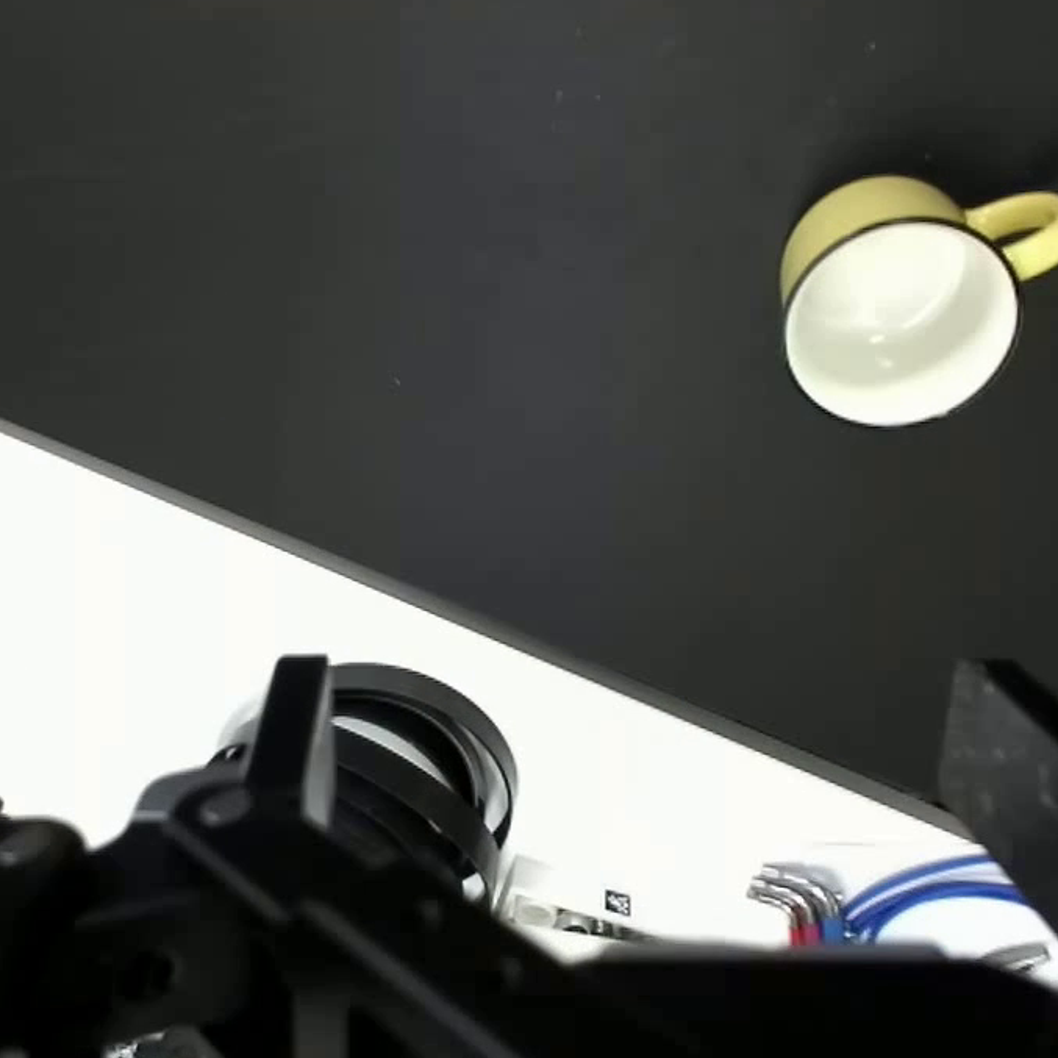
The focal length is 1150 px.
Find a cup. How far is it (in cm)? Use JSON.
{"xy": [907, 271], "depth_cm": 47.8}
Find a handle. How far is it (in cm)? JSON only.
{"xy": [1040, 216], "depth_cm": 50.0}
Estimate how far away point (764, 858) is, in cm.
82.7
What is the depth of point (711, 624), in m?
0.70
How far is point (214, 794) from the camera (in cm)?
11.6
